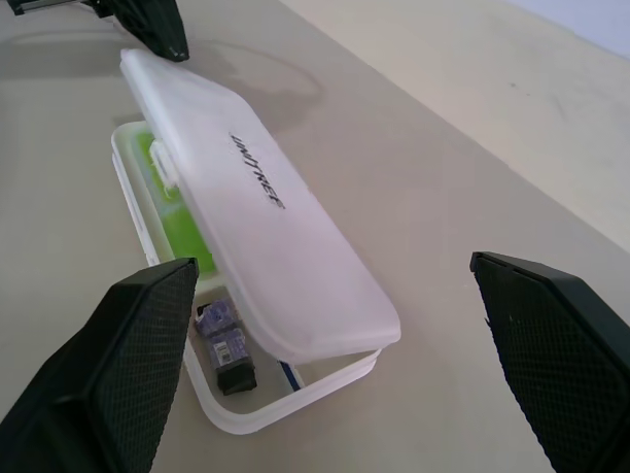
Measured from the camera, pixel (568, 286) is 2.8 in away.
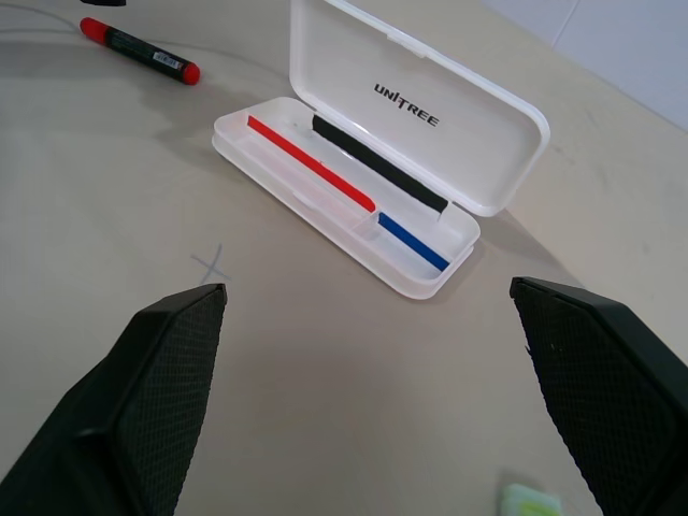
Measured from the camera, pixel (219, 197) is 11.3 in away.
